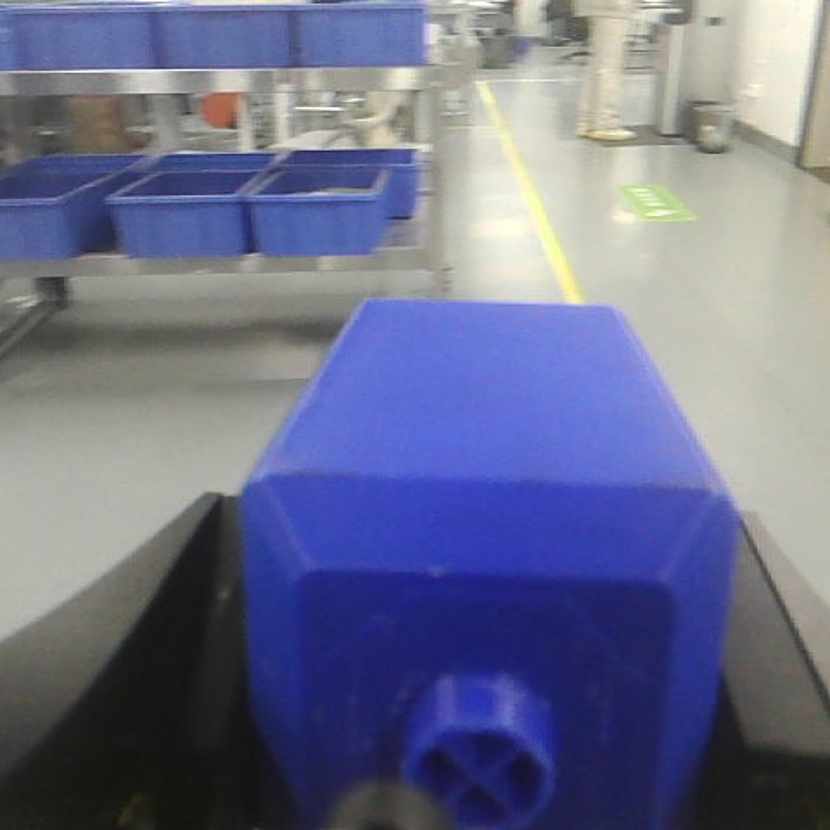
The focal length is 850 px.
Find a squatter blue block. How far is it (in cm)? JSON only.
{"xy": [490, 417], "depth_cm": 9.1}
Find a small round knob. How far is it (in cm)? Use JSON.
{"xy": [481, 761], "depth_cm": 7.3}
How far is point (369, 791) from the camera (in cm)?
7.7
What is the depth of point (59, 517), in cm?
184.4
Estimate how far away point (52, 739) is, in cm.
6.5
